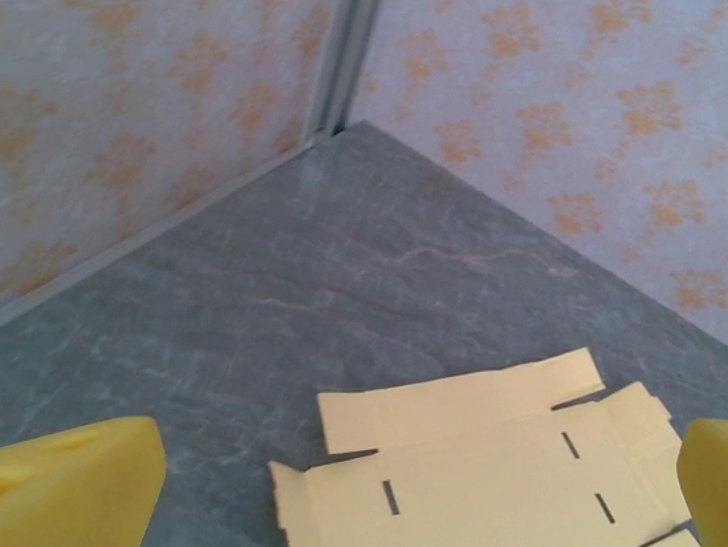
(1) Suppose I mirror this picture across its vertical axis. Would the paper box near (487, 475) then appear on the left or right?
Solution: left
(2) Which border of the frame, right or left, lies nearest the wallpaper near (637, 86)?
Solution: right
